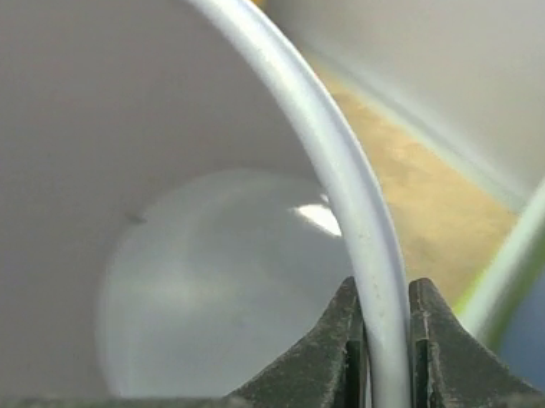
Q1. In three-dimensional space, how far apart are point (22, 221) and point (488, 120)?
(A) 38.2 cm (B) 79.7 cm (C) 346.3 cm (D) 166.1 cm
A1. (A) 38.2 cm

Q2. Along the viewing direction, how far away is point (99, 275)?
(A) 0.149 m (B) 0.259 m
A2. (B) 0.259 m

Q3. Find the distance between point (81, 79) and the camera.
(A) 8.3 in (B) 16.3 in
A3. (A) 8.3 in

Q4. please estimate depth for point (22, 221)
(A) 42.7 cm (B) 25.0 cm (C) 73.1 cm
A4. (B) 25.0 cm

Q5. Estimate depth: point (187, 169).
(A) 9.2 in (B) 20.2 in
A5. (A) 9.2 in

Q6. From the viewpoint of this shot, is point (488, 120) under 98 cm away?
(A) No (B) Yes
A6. (B) Yes

